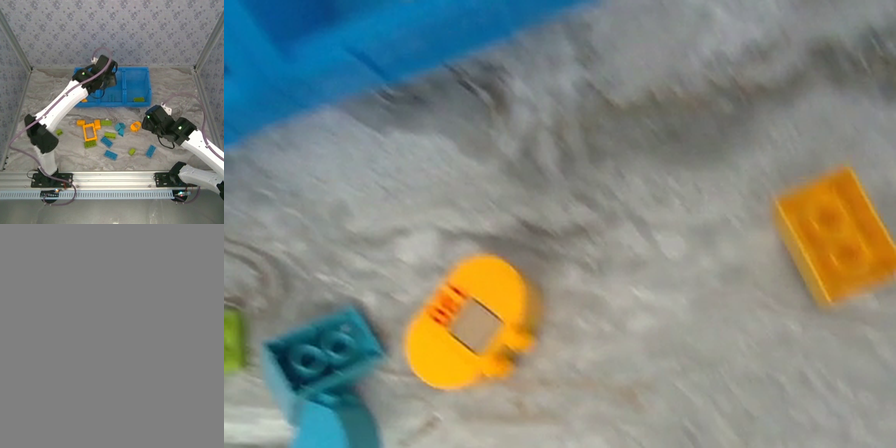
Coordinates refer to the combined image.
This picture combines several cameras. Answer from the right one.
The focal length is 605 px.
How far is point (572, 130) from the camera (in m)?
0.291
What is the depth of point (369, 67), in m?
0.279
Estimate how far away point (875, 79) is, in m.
0.259
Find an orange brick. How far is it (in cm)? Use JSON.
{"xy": [839, 232], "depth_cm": 23.6}
